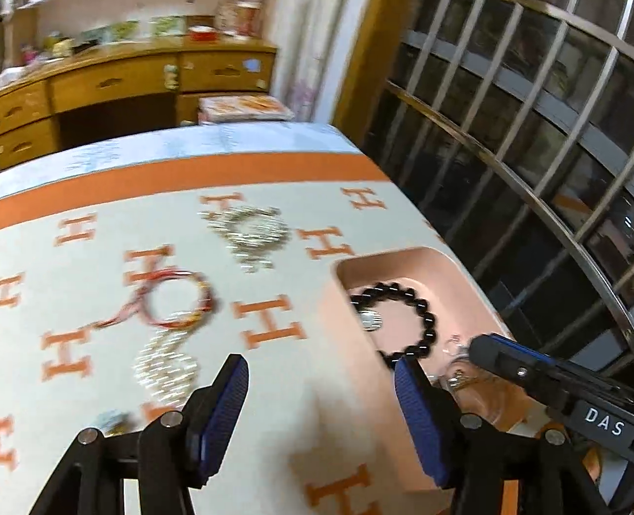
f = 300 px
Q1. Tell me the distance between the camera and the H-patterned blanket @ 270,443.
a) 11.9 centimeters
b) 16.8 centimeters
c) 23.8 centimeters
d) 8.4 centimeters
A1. b

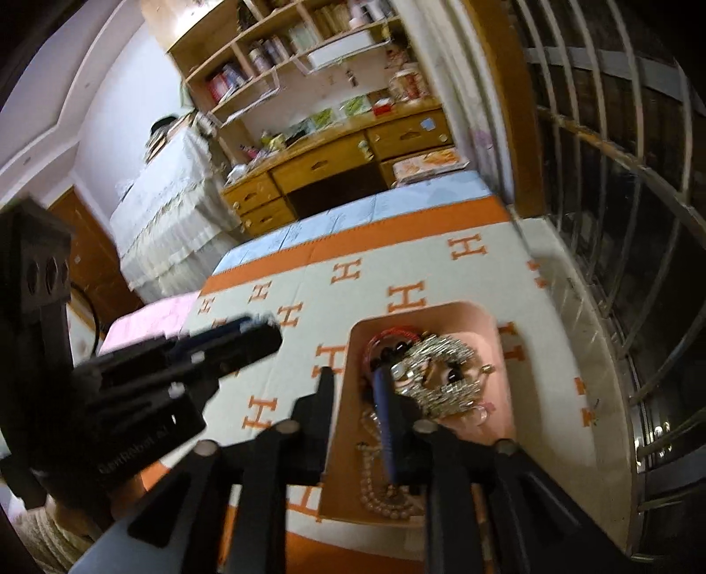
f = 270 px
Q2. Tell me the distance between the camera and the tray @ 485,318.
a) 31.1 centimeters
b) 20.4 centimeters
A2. b

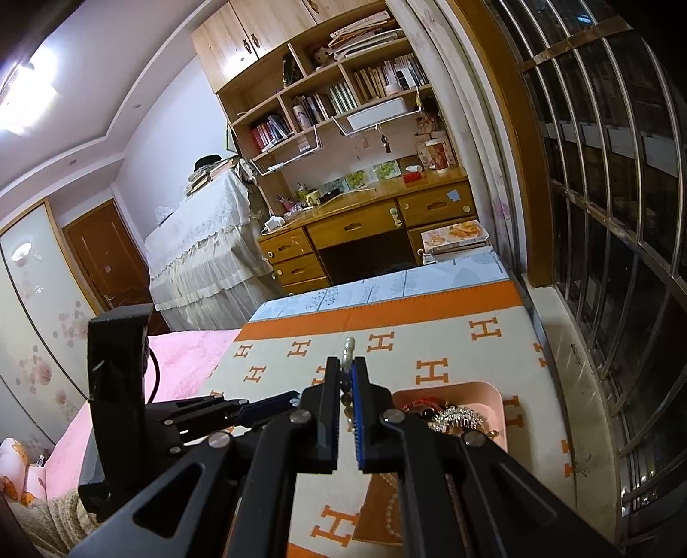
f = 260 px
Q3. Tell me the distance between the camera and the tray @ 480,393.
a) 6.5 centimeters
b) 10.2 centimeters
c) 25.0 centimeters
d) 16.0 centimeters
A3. c

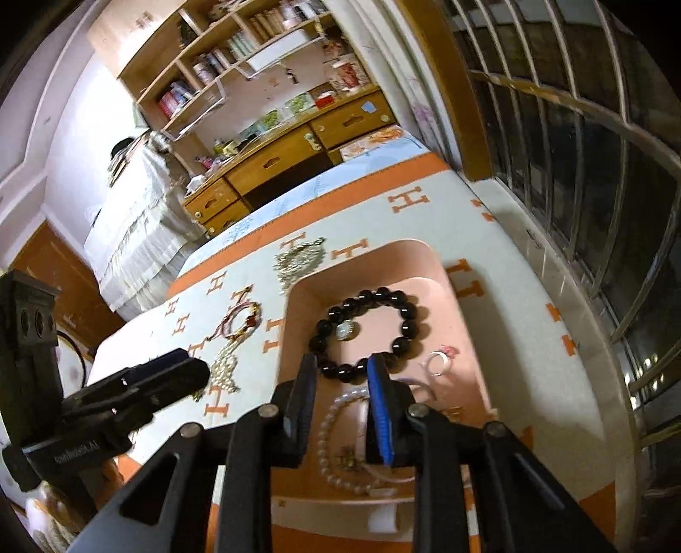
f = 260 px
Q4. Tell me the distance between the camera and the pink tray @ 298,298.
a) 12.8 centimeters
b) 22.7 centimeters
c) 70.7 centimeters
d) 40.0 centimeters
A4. b

